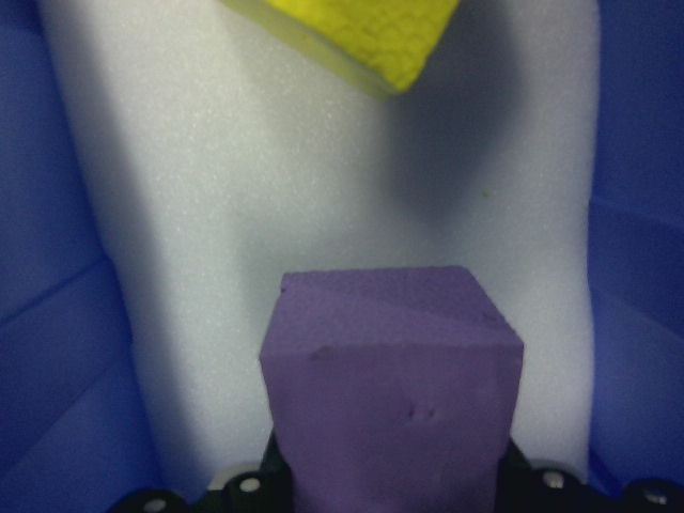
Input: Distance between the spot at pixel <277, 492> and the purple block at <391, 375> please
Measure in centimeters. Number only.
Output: 3.5
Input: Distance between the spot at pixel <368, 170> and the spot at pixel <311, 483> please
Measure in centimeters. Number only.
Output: 9.6
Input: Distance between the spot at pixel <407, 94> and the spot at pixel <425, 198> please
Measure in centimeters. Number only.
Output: 3.4
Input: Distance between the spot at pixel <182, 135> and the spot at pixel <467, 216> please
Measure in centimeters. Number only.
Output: 9.9
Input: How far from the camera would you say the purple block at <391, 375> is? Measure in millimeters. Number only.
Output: 112
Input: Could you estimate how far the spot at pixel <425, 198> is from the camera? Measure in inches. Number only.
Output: 6.6
